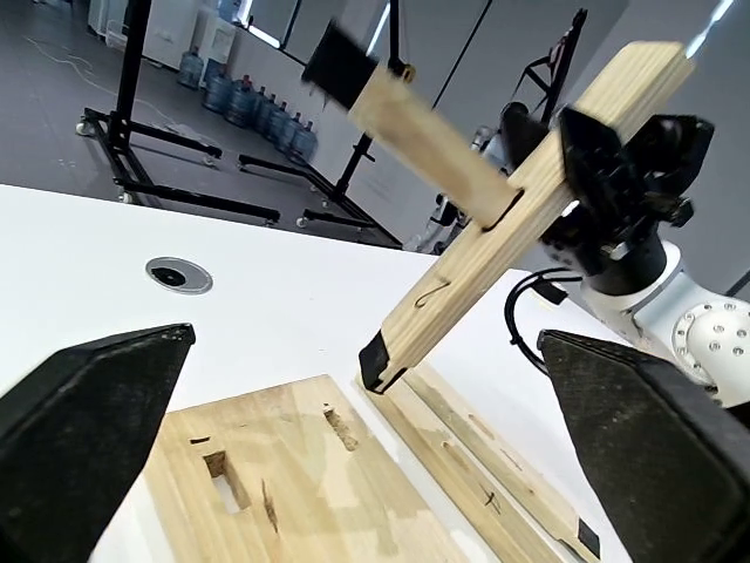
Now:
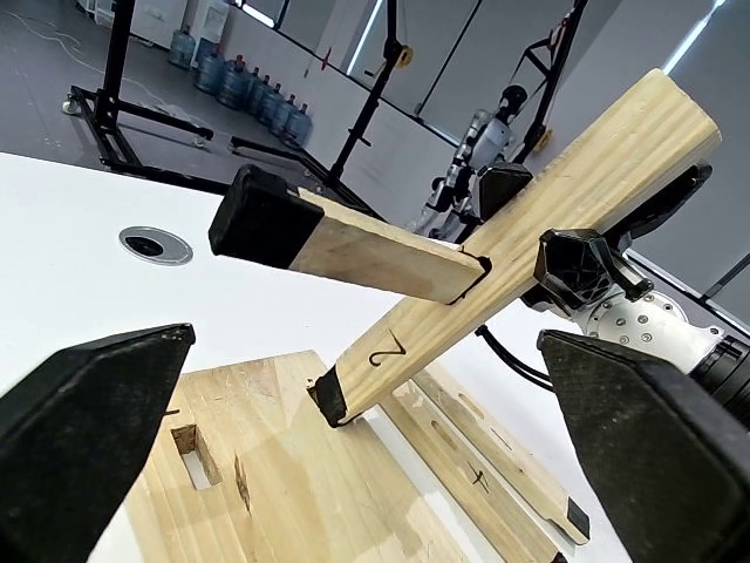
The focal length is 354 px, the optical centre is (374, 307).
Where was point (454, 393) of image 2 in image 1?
[464, 414]
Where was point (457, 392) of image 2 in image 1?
[467, 413]
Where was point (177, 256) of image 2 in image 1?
[199, 285]
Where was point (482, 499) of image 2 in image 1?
[494, 519]
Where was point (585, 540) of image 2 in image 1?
[596, 560]
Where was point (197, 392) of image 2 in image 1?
[224, 419]
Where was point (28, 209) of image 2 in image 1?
[61, 243]
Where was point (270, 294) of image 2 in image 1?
[285, 319]
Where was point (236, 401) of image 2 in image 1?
[260, 427]
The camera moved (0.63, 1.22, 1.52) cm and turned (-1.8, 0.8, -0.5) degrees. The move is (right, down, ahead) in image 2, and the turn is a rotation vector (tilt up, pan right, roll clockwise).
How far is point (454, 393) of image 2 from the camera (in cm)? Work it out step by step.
In image 1: (464, 414)
Lens distortion: small
Without the rotation = (464, 414) rotated by (1.8, -0.8, 0.5) degrees = (457, 402)
Shift in y = 402 - 393 = 9 px, too small to triangulate
Depth by eye ≈ 35.2 cm
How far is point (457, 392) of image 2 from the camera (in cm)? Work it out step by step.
In image 1: (467, 413)
Lens distortion: small
Without the rotation = (467, 413) rotated by (1.8, -0.8, 0.5) degrees = (460, 401)
Shift in y = 401 - 392 = 9 px, too small to triangulate
Depth by eye ≈ 36.0 cm
